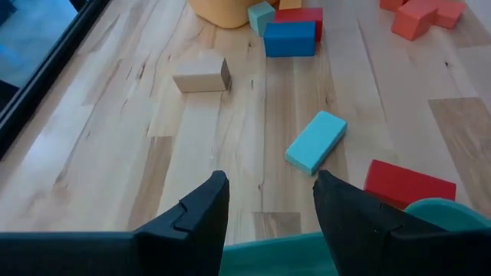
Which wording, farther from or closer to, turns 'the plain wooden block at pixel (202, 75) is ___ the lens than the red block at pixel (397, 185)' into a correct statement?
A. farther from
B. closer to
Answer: A
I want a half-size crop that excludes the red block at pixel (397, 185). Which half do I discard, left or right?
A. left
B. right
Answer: B
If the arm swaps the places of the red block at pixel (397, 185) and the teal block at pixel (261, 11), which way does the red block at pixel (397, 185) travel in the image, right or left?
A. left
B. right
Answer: A
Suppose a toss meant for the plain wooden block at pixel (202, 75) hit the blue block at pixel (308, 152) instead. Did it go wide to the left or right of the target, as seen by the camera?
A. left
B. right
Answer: B
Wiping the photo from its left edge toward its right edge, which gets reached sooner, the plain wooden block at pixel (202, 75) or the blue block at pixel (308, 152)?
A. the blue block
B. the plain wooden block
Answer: B
